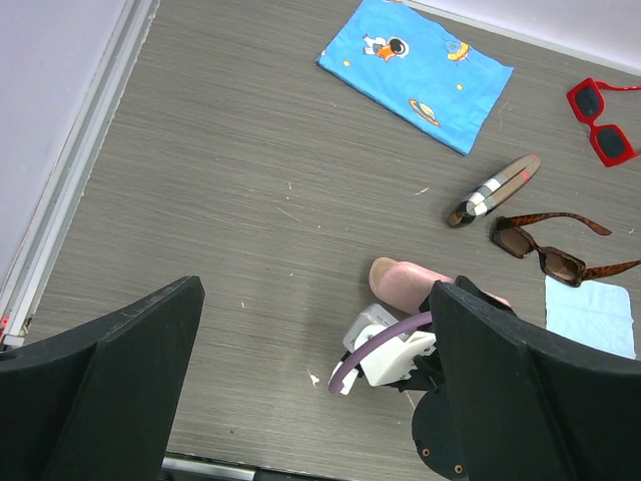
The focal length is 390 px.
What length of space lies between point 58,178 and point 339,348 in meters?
0.400

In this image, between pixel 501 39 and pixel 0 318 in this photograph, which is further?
pixel 501 39

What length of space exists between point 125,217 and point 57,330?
0.474ft

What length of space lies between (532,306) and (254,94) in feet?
1.587

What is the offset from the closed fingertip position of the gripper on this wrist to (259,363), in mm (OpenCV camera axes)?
(-69, 124, 306)

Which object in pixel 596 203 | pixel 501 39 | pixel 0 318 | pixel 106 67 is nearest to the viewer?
pixel 0 318

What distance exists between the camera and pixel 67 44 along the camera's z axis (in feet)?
1.573

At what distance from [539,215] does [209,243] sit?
0.412 meters

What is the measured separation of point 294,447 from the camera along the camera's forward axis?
1.433ft

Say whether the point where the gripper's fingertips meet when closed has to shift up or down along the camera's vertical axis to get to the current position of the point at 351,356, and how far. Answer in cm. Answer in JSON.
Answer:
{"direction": "down", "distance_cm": 7.3}

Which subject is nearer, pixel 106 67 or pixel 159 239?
pixel 159 239

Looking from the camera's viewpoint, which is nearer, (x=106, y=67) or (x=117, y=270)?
(x=117, y=270)

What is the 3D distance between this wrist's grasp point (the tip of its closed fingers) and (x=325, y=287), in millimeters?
346

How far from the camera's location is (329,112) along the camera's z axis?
0.563 m

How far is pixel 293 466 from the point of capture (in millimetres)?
431

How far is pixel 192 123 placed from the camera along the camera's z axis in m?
0.522

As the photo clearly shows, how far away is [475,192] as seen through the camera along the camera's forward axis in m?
0.503

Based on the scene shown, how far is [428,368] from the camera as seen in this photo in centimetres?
33.0

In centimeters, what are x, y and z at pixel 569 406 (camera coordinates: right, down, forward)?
(4.3, 2.8, 6.7)

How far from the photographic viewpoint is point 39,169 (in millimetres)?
480

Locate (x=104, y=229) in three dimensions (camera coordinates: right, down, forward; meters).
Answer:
(-0.258, -0.014, 0.466)

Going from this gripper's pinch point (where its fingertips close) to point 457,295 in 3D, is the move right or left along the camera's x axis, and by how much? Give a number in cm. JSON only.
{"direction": "right", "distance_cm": 4.5}

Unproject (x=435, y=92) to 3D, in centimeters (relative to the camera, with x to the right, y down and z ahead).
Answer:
(17.5, -22.9, 59.9)

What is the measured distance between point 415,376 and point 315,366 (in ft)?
0.501

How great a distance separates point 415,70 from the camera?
23.72 inches

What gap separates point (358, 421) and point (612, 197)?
0.522 m

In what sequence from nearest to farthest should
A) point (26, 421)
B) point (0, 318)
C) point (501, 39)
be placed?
point (26, 421), point (0, 318), point (501, 39)
